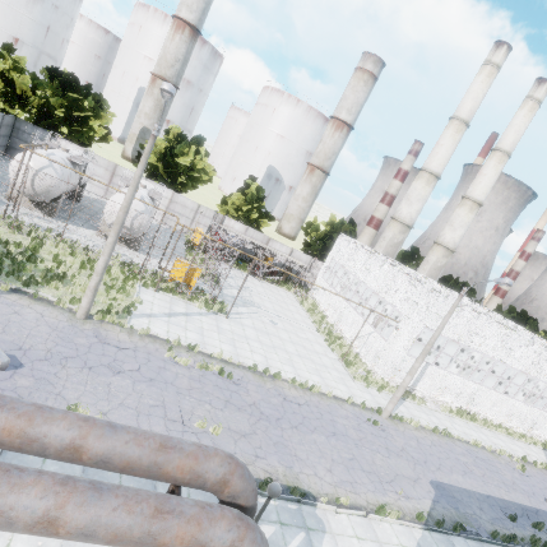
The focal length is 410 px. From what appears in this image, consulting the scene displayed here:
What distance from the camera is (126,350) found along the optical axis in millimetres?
17656

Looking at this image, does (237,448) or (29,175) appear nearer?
(237,448)

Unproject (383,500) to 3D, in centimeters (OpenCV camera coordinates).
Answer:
(448, 928, 1579)

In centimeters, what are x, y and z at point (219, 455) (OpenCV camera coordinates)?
(-74, 256, 554)

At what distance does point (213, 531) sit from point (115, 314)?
17303 millimetres

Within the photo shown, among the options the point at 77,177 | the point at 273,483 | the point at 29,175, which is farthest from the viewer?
the point at 77,177

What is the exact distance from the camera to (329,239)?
51.6 m

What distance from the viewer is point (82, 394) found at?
540 inches

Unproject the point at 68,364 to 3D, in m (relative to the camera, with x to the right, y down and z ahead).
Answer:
(-7.43, 3.36, 14.92)

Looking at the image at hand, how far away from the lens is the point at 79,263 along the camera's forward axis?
24214 millimetres

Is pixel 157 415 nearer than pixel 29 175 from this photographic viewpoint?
Yes

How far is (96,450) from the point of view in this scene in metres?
4.89

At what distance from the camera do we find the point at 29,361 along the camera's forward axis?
1411 cm

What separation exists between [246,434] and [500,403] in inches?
1061

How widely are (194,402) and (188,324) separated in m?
7.49

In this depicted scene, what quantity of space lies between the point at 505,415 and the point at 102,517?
124ft

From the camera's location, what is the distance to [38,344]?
15.2 metres

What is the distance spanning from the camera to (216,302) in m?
28.0

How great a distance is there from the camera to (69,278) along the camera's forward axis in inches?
850

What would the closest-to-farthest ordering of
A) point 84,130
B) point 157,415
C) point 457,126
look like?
1. point 157,415
2. point 84,130
3. point 457,126

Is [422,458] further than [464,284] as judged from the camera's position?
No

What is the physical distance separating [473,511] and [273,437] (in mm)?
10640

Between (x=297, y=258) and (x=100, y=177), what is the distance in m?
22.7
